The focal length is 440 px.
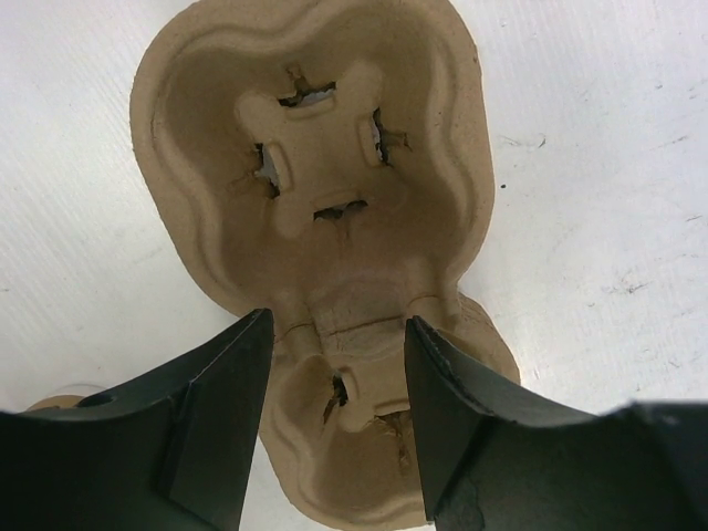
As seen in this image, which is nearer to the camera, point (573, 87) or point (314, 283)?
point (314, 283)

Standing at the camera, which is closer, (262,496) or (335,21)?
(335,21)

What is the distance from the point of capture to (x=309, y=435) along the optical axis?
181 mm

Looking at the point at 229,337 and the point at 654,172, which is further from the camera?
the point at 654,172

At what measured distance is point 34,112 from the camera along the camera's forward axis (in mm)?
186

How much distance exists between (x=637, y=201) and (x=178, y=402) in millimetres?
225

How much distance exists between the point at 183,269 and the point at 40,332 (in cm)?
8.6

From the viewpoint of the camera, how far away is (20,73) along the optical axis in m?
0.180

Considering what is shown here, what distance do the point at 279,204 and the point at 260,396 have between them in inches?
3.13

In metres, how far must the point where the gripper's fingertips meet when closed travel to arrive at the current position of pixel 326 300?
0.008

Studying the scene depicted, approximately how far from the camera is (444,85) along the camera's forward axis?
126 millimetres

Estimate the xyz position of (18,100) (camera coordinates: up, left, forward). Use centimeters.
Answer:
(7.3, 14.3, 18.4)

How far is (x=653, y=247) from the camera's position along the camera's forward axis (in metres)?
0.220

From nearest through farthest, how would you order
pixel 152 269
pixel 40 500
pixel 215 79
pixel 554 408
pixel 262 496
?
pixel 40 500
pixel 554 408
pixel 215 79
pixel 152 269
pixel 262 496

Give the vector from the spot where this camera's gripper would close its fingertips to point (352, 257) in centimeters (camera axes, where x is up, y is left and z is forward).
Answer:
(2.2, -0.5, 0.8)

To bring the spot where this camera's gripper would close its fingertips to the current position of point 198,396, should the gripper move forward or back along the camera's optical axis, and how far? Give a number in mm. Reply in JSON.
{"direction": "back", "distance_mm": 68}

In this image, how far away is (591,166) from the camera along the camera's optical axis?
8.02 inches

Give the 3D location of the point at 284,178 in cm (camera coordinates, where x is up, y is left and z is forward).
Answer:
(3.7, 2.7, 17.4)

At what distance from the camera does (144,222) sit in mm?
205

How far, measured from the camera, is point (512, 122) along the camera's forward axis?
195mm

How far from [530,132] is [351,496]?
0.185 m

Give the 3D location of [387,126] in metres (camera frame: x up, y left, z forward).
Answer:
(0.053, -0.013, 0.160)

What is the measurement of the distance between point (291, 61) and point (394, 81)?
38mm

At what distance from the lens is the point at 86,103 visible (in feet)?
0.608

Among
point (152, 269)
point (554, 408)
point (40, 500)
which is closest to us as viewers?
point (40, 500)

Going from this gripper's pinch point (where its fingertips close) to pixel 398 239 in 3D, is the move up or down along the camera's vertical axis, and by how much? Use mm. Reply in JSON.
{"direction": "up", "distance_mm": 29}

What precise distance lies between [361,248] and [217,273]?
0.170 feet
